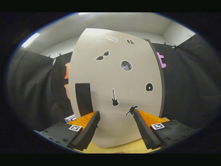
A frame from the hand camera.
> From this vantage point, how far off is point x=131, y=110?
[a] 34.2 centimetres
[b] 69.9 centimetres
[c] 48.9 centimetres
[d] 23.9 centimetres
d
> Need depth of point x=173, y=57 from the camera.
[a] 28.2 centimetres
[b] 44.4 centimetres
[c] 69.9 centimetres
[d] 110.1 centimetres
c
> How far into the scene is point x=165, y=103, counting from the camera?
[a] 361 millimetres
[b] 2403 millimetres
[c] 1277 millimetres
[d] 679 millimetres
d
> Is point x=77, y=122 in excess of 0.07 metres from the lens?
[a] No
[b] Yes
b
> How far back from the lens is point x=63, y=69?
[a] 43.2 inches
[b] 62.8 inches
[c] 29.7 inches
a
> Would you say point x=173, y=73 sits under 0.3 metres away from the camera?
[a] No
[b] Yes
a
